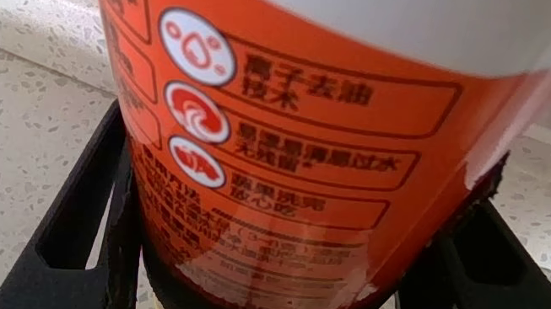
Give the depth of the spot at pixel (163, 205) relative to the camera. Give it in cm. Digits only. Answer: 8.2
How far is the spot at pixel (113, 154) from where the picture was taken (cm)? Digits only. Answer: 10.6
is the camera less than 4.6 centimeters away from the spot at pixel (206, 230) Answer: No
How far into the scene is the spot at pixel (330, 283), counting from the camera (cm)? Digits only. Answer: 8.6
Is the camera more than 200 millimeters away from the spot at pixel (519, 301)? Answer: No
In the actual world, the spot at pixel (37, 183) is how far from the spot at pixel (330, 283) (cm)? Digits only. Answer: 14.0
